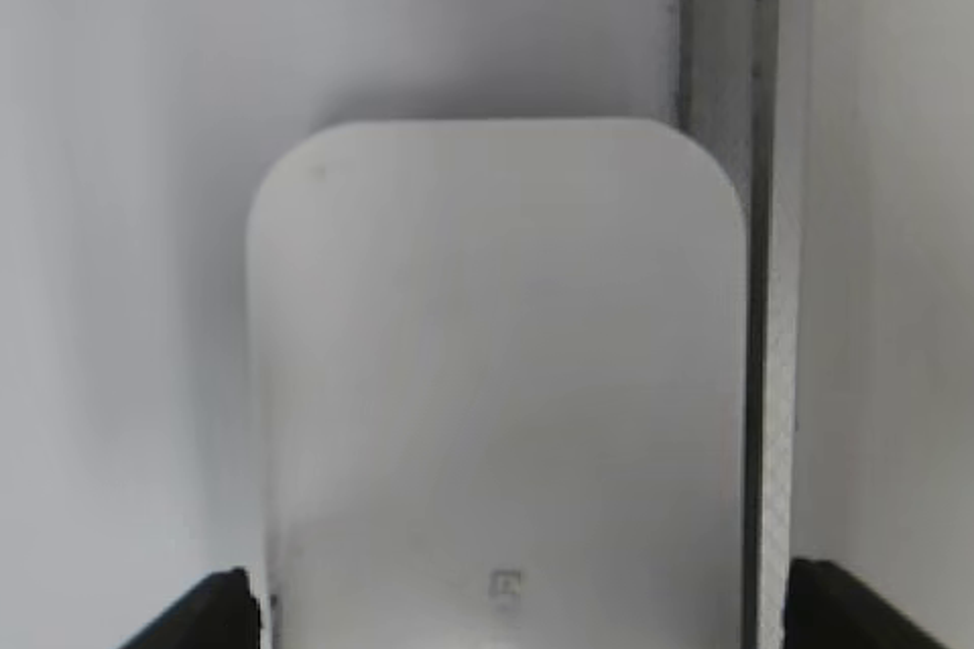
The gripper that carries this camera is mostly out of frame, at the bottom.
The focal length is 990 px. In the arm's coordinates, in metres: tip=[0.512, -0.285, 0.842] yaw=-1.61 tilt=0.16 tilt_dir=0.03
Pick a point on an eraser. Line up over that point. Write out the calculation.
Eraser: pixel (503, 527)
Where the gripper would land: (514, 589)
Offset right in the picture ≈ -0.001 m
Offset up in the picture ≈ 0.009 m
Picture right, in the arm's axes = (cos(yaw), sin(yaw)) = (cos(-1.61), sin(-1.61)) = (-0.039, -0.999)
Picture up, in the arm's axes = (-sin(yaw), cos(yaw)) = (0.999, -0.039)
Move = offset right * picture right + offset up * picture up = -0.001 * (-0.039, -0.999) + 0.009 * (0.999, -0.039) = (0.009, 0.001) m
Target = tip + move = (0.512, -0.285) + (0.009, 0.001) = (0.521, -0.284) m
Length of the move = sqrt(0.009^2 + 0.001^2) = 0.009 m
Lined up before the move (within 0.02 m)? 0.009 < 0.02, so yes
